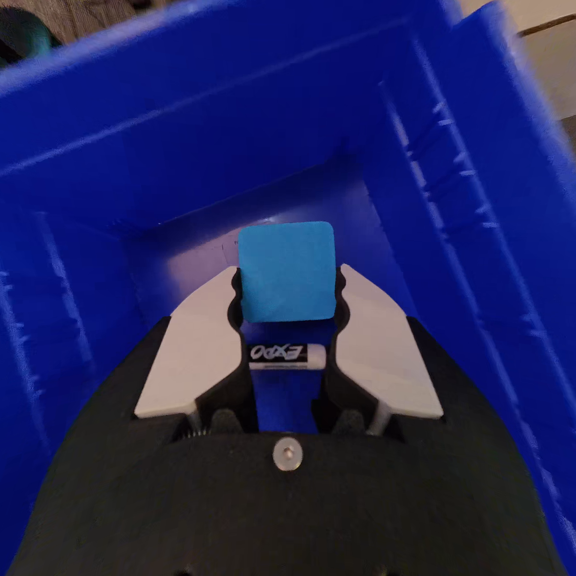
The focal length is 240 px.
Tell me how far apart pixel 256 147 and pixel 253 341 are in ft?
0.41

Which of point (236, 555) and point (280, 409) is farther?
point (280, 409)

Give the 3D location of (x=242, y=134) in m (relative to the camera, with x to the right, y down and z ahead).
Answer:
(-0.024, -0.082, 0.130)

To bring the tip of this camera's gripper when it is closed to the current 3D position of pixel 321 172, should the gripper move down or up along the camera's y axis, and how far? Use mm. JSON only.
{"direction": "up", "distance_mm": 74}

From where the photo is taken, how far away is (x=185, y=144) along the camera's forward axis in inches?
4.83

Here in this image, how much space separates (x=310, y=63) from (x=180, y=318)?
0.398 ft

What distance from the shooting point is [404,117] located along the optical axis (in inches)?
4.77

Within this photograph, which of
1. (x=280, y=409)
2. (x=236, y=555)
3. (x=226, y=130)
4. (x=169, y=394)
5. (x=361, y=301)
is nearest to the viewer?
(x=236, y=555)

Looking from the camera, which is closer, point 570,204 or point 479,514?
point 479,514

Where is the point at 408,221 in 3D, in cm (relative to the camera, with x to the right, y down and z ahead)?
(7.2, -4.0, 14.5)

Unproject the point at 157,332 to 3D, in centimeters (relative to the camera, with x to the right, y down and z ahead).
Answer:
(-4.5, 1.5, 8.3)

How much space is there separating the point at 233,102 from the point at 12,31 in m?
1.59

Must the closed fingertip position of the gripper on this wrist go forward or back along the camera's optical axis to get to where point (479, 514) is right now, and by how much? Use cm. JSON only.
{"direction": "back", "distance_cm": 10.1}

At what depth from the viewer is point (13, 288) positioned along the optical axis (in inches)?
4.12

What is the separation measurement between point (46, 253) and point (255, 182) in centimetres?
12.5

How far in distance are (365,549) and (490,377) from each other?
0.13m

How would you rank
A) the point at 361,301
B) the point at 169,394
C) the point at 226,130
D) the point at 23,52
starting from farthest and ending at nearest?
the point at 23,52 → the point at 226,130 → the point at 361,301 → the point at 169,394

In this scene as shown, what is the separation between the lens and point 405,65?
111 millimetres

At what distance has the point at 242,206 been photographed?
177 mm

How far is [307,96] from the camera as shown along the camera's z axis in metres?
0.12

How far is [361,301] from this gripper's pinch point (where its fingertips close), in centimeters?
5.6

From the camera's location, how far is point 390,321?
88 millimetres

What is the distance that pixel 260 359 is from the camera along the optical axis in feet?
0.50

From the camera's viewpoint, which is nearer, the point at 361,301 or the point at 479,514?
the point at 479,514

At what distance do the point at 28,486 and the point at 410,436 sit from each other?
0.13 m

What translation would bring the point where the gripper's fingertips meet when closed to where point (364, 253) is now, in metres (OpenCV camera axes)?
(0.054, -0.015, 0.030)

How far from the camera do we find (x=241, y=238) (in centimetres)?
12.4
